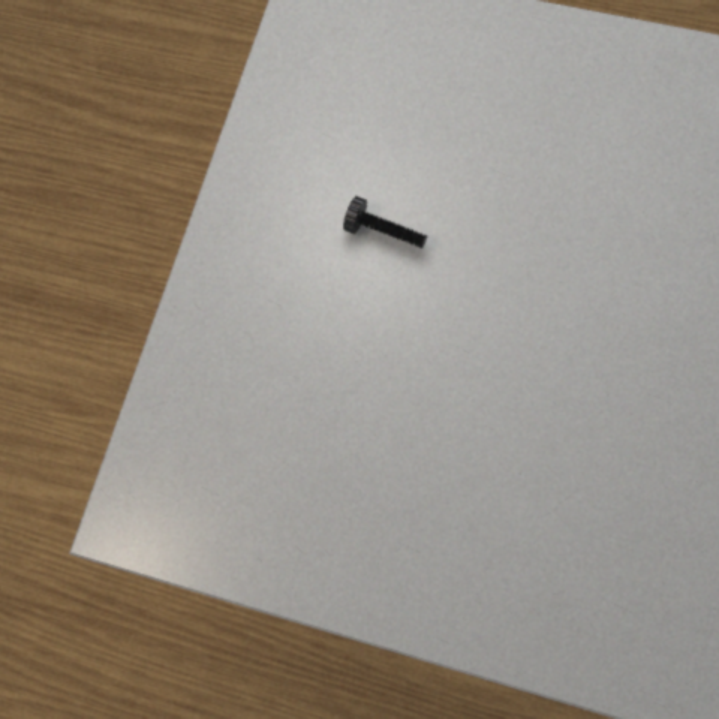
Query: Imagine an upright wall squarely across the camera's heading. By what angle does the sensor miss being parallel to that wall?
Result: ~76 degrees
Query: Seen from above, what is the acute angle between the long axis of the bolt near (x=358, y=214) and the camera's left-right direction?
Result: ~24 degrees
